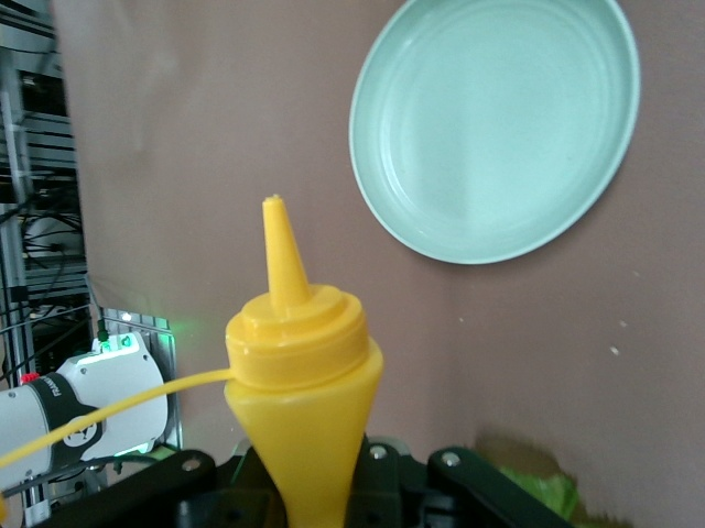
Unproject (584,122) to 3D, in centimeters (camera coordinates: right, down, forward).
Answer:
(14.3, -8.9, 26.4)

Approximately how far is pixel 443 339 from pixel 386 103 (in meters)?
0.20

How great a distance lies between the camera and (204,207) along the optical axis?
1.714 ft

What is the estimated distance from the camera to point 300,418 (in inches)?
4.07

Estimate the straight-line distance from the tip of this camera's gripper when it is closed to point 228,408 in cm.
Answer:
41.3

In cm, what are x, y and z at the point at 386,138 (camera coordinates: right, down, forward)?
(2.5, -10.5, 34.9)

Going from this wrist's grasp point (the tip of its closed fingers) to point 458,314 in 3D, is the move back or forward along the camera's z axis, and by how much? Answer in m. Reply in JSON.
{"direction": "forward", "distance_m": 0.170}

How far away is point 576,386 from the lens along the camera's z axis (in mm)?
287

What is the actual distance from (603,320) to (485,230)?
0.316ft

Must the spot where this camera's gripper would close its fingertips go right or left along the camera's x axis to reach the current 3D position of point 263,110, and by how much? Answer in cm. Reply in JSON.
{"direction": "left", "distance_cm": 8.5}

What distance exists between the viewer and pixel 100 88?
2.146 feet

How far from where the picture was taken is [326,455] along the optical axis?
0.351ft

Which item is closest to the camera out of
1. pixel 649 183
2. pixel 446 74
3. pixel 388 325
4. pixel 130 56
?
pixel 649 183

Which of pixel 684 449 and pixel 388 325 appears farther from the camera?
pixel 388 325

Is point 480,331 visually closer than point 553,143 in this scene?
No

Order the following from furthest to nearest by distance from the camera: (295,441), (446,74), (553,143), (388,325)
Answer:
(388,325), (446,74), (553,143), (295,441)

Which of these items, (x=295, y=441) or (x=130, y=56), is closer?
(x=295, y=441)

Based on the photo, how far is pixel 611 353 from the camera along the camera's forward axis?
0.27m

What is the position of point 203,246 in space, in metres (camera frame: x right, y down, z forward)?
(-0.190, -0.024, 0.532)

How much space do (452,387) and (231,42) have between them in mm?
423

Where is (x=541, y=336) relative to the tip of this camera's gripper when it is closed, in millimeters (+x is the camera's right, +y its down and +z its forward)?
(141, -10, 134)

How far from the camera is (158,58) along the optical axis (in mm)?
553

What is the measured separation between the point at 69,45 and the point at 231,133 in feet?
1.52

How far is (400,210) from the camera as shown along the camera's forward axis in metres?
0.34

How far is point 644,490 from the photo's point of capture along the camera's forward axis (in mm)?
268

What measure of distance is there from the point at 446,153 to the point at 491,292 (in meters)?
0.11

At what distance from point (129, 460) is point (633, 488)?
0.66 metres
